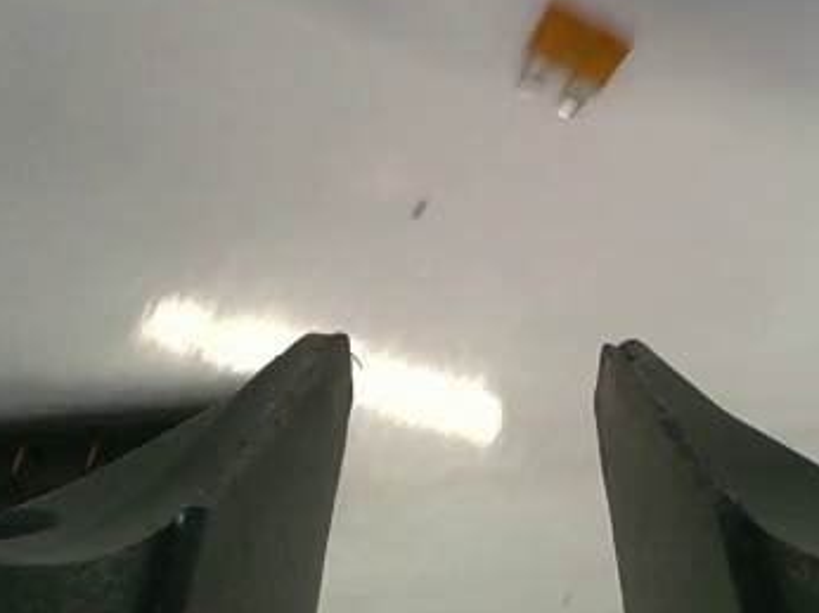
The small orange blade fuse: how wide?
About 0.7 inches
